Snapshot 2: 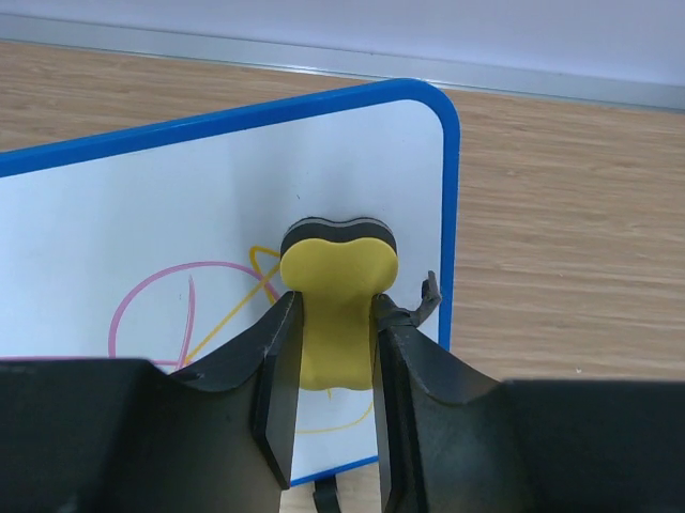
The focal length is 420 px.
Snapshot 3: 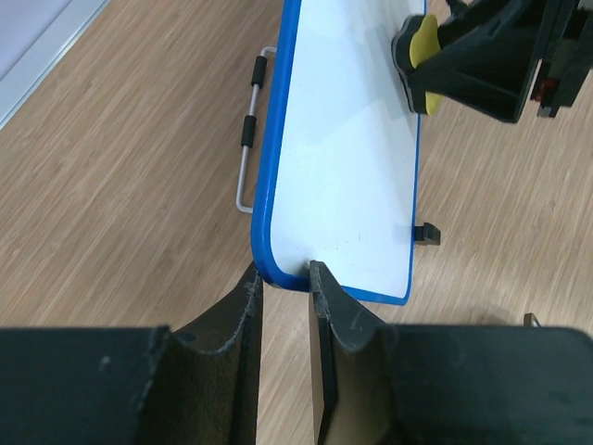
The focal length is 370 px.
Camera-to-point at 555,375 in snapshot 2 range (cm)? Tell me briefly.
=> 28.4 cm, roughly.
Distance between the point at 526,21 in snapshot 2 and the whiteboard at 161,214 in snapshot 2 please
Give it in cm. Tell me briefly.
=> It comes to 31.5 cm.
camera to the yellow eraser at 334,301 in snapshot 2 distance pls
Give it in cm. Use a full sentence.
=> The yellow eraser at 334,301 in snapshot 2 sits about 14.4 cm away.
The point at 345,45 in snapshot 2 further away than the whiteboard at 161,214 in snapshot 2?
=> yep
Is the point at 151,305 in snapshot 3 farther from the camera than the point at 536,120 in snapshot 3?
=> nope
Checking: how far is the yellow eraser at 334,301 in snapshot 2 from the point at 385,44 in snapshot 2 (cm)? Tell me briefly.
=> Best guess: 26.7 cm.
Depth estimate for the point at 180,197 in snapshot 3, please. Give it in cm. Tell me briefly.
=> 29.3 cm from the camera.
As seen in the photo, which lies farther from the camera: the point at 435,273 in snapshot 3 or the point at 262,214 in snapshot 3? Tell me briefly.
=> the point at 435,273 in snapshot 3
